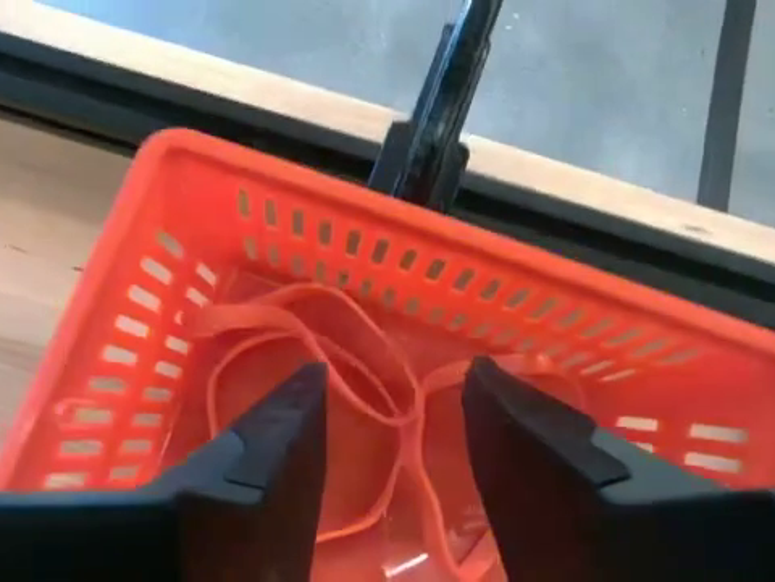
How far apart are the fingertips and the orange basket located at <230, 193>? (Unit: m) 0.057 meters
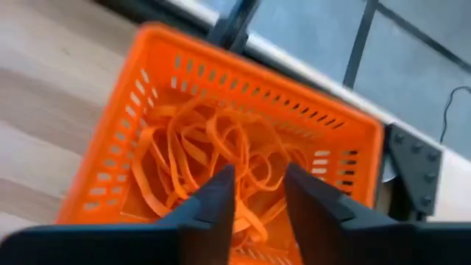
How far apart are the fingertips and the orange lattice basket located at <140, 147>? (Unit: m) 0.078 meters
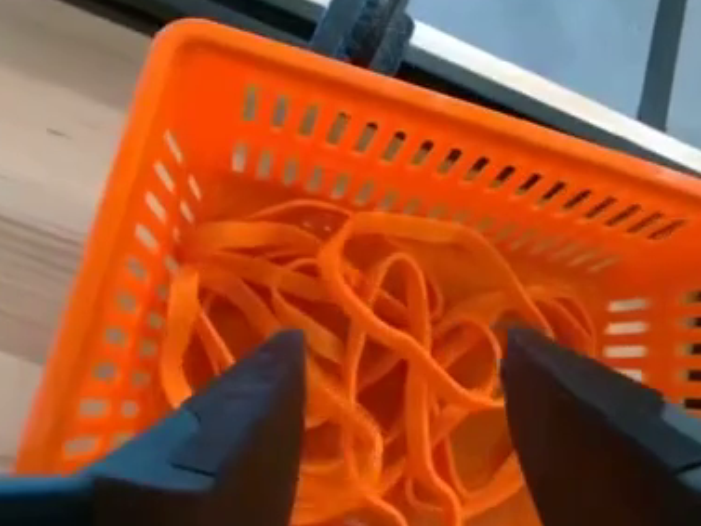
How far apart are the fingertips and the orange basket located at <214, 209>? (Unit: m) 0.080 meters
